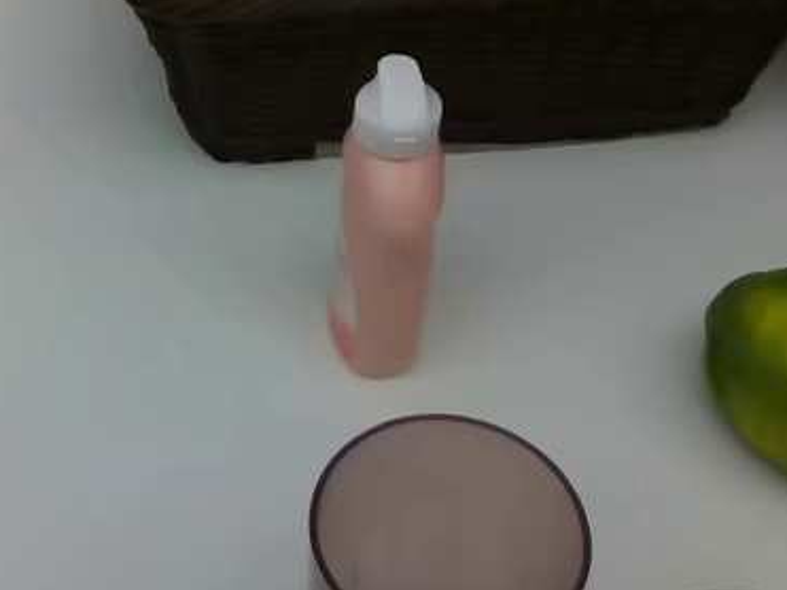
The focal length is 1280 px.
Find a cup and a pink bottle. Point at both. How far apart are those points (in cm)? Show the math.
Cup: pixel (448, 533), depth ≈ 36.9 cm
Pink bottle: pixel (391, 147), depth ≈ 40.5 cm
Difference across the image ≈ 11.7 cm
Depth difference = 40.5 - 36.9 = 3.6 cm
Distance = sqrt(difference across the image^2 + depth difference^2) = sqrt(11.7^2 + 3.6^2) = 12.2 cm
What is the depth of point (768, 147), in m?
0.55
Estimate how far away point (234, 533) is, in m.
0.43
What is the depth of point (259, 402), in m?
0.46
